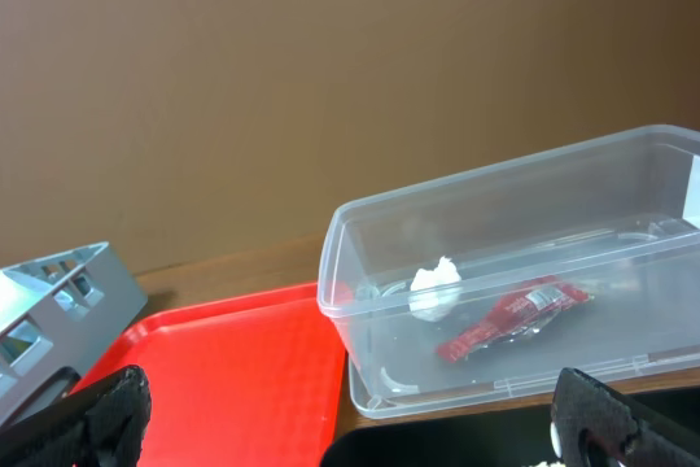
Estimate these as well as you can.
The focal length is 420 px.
Query: What is the fingertip distance to the red tray at (239,356) in cm? Number only.
Result: 36.4
